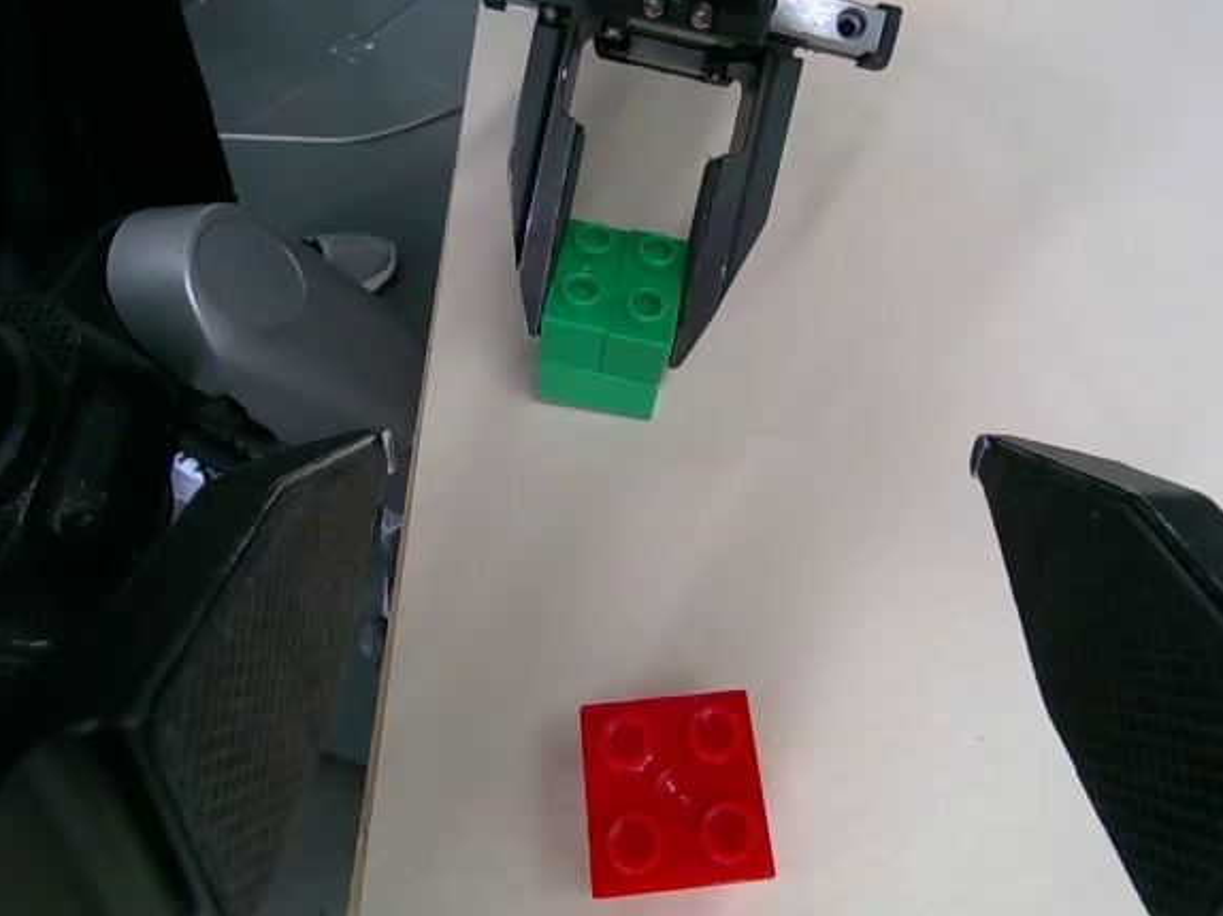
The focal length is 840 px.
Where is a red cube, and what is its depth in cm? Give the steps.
Position in the image: (676, 791)
Opposite edges: (586, 803), (762, 785)
Apparent size = √((762 − 586)² + (803 − 785)²) = 177 px
Actual size ≈ 3.1 cm
Distance = focal length × actual size ÷ apparent size = 840 × 3.1 ÷ 177 = 14.7 cm
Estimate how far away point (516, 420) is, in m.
0.24
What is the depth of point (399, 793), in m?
0.19
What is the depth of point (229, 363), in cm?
37.1
